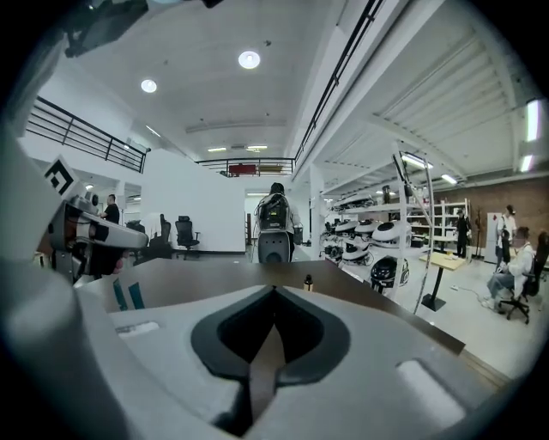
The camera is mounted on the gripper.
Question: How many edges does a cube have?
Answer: 12 edges

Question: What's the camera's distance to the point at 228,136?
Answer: 6.30 m

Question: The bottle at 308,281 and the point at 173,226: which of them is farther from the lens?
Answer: the point at 173,226

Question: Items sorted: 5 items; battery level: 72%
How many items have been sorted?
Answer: 5 items

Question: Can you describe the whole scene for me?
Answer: A gripper is in the foreground, in front of a dark tabletop in a large, bright workshop with white walls. Someone wearing a backpack-like pack stands beyond the table, with office chairs to the left and shelves of equipment to the right. A few other people are further back in the room.

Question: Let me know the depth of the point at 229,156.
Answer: 7.51 m

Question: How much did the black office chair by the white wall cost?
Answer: Can't tell from the photo.

